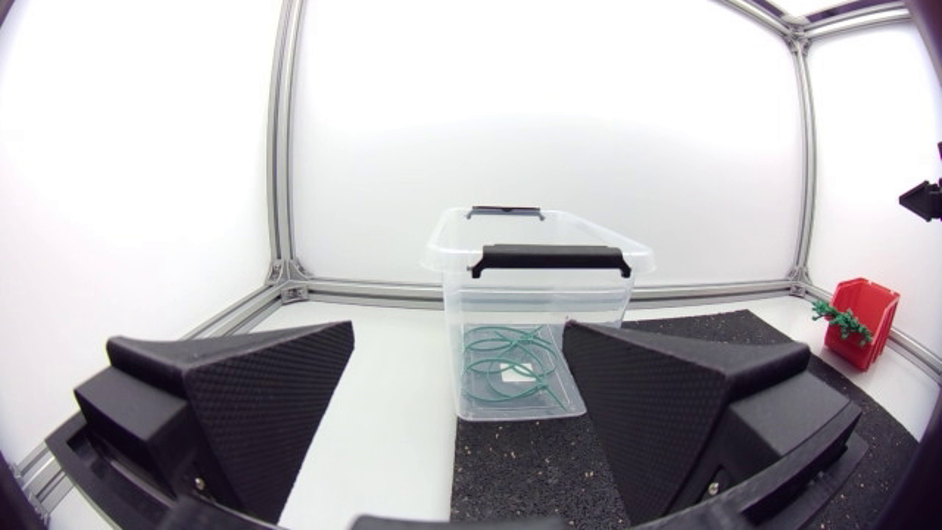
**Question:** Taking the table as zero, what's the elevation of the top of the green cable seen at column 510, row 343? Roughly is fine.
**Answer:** 114 mm

